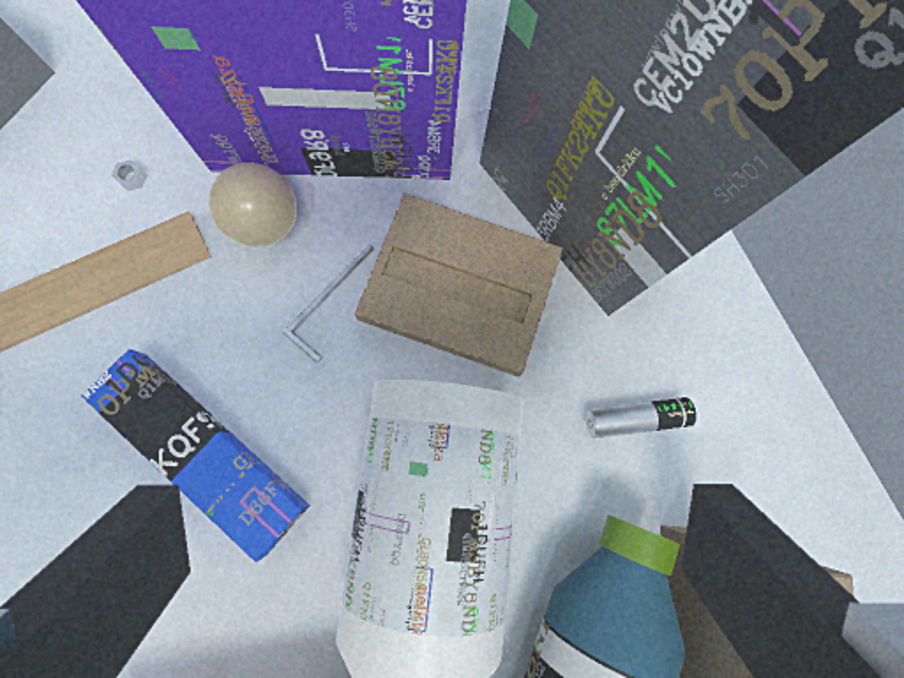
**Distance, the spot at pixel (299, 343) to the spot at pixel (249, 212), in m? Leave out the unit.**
0.06

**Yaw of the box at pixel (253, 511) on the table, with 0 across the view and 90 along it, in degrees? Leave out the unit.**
40

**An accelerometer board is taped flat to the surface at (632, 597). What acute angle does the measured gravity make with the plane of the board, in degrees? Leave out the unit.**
57

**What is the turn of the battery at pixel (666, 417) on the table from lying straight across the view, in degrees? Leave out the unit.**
7

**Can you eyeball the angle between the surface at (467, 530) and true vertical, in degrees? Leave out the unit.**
70

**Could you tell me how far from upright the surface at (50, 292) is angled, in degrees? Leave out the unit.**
90

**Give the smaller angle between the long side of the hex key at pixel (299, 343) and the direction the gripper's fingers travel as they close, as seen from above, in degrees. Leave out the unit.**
50

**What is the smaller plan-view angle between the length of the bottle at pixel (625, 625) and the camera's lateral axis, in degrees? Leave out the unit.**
68

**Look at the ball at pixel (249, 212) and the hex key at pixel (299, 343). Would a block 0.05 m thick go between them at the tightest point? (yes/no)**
No.

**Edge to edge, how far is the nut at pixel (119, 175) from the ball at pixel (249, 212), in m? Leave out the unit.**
0.05

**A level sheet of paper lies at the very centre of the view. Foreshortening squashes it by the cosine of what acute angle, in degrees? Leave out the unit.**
13

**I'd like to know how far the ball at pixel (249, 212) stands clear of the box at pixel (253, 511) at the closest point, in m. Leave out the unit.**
0.07

